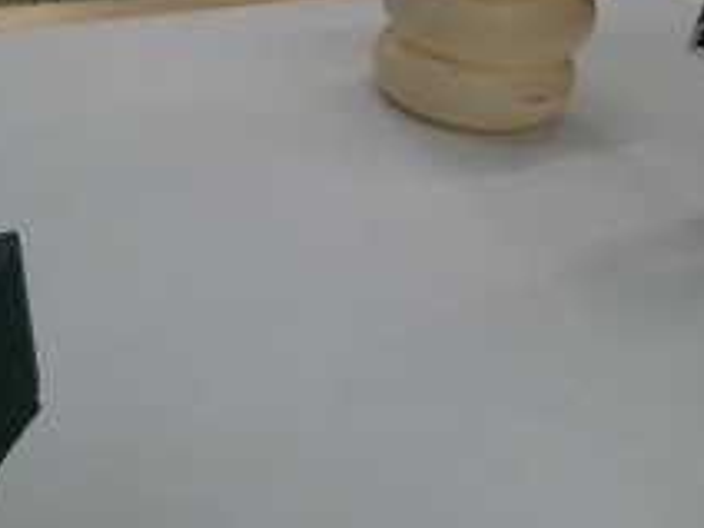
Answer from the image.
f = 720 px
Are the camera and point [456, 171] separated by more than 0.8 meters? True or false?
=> False
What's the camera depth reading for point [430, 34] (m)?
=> The depth is 0.330 meters.
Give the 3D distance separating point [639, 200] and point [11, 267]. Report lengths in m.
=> It's about 0.289 meters.
